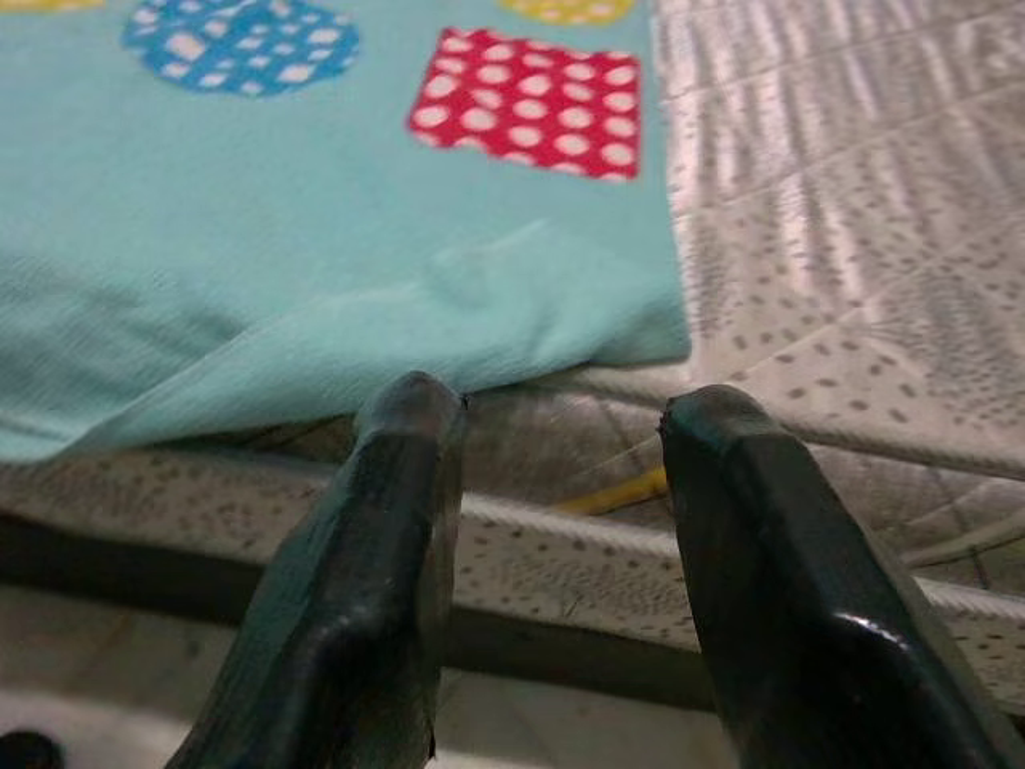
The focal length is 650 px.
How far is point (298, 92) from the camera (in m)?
0.37
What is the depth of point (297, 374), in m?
0.25
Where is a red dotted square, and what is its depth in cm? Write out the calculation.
Position in the image: (532, 103)
Edges: (423, 84), (638, 120)
Apparent size = sqrt((638 - 423)^2 + (120 - 84)^2) = 218 px
Real size ≈ 13.4 cm
Depth = focal length * real size / apparent size = 650 * 13.4 / 218 = 40.0 cm
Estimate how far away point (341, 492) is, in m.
0.07
